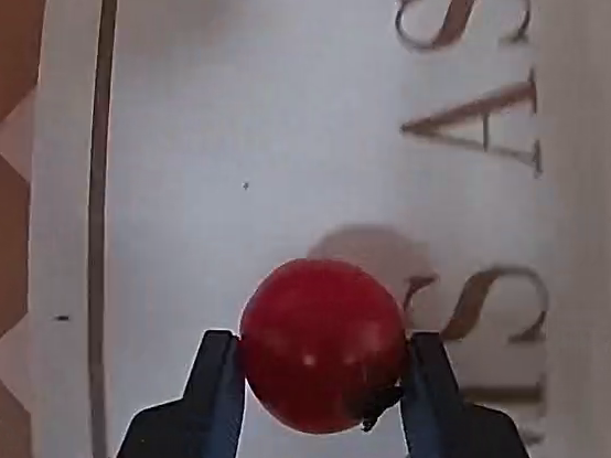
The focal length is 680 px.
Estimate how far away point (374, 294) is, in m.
0.12
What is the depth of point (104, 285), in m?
0.16
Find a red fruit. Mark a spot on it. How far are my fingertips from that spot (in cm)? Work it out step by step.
Where the fingertips would meet: pixel (325, 366), depth: about 12.9 cm
Red fruit: pixel (321, 332), depth: about 10.9 cm
Ahead = object depth - fingertip depth = 10.9 - 12.9 = -2.0 cm
Right of the fingertips: about -0.1 cm
Down from the fingertips: about -1.1 cm
Distance = sqrt(ahead^2 + right^2 + down^2) = sqrt((-2.0)^2 + (-0.1)^2 + (-1.1)^2) = 2.3 cm
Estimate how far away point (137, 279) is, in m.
0.15
